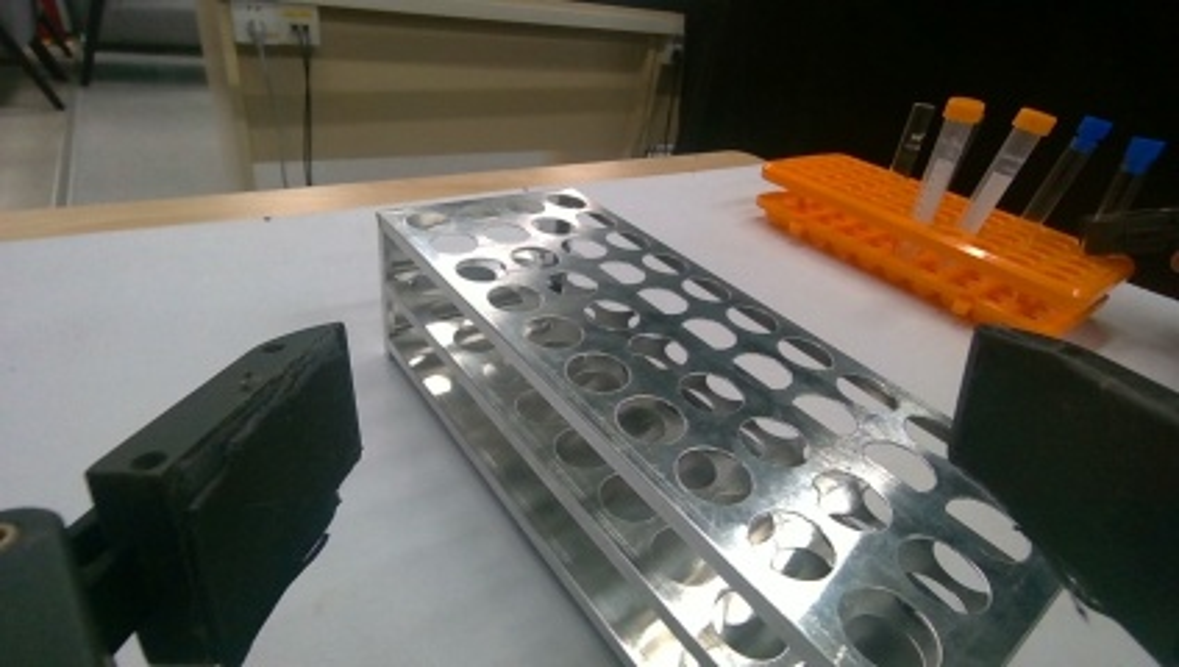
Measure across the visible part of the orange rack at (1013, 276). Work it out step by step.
Physical span ≈ 23.2 cm
Edges: (782, 192), (1096, 305)
Span in the image = √((1096 - 782)² + (305 - 192)²) = 334 px
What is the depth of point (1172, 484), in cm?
6.4
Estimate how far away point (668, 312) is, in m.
0.21
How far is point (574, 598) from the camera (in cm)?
18.7
